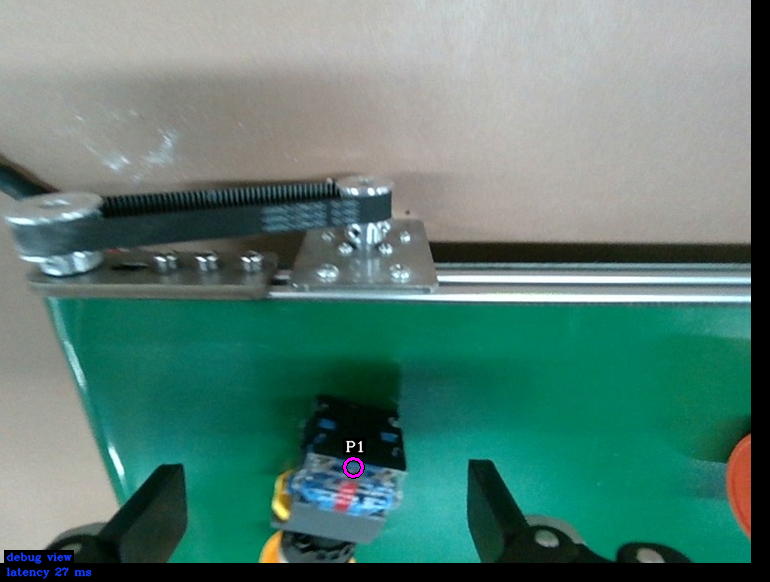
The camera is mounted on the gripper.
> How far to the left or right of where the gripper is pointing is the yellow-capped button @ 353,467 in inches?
right: 0.3 in
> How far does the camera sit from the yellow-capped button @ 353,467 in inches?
about 6.4 in
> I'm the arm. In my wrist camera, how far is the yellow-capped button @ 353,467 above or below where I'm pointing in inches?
up: 0.1 in
